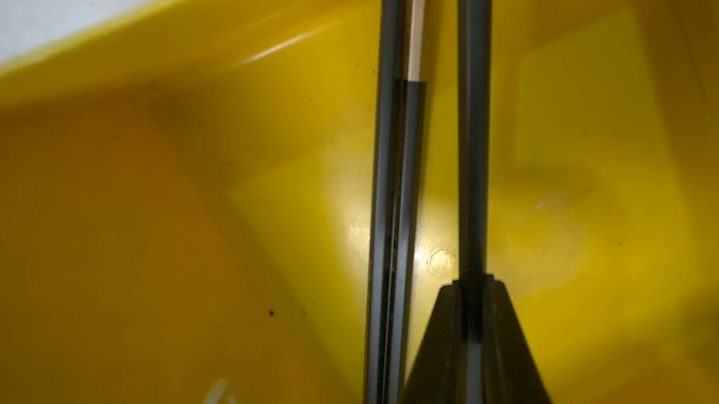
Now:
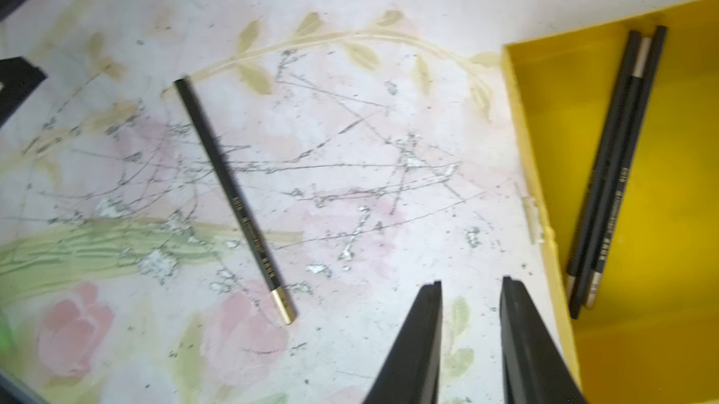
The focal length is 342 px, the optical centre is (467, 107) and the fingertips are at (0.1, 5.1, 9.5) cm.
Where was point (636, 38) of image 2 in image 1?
[397, 1]
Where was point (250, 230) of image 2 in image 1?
out of view
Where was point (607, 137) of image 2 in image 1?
[380, 198]
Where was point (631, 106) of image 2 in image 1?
[412, 139]
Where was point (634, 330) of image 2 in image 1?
out of view
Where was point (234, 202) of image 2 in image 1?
out of view
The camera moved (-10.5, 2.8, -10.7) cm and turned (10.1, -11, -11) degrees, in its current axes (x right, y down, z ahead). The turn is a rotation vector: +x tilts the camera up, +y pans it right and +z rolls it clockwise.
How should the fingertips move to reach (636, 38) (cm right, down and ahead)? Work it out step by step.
In image 1: (397, 1)
Lens distortion: small
Corrected for the turn = (397, 1) rotated by (-10.1, 11, 11) degrees = (479, 61)
Disparity in x = 479 - 636 = -157 px
Pixels from centre = 479 - 467 = 12 px
Depth = (focal length * move right - pixels from centre * move ahead) / disparity = (342 * (-10.5) - 12 * (-10.7)) / (-157) = (-3591 - (-128.4)) / (-157) = -3462.6 / (-157) = 22.1 cm
Right of the camera ~ 10.9 cm
Down from the camera ~ -4.1 cm
From the fingertips = (right, down, depth) - fingertips = (10.9, -4.1, 22.1) - (0.1, 5.1, 9.5) = (10.8, -9.2, 12.6) cm
Between the fingers? no
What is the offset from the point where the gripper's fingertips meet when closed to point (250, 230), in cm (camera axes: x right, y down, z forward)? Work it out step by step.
In image 1: out of view, so can't triangulate
Estimated depth ~ 23.6 cm
Right of the camera ~ -15.0 cm
Down from the camera ~ 8.0 cm
From the fingertips = (right, down, depth) - fingertips = (-15.0, 8.0, 23.6) - (0.1, 5.1, 9.5) = (-15.1, 2.9, 14.1) cm
Between the fingers? no
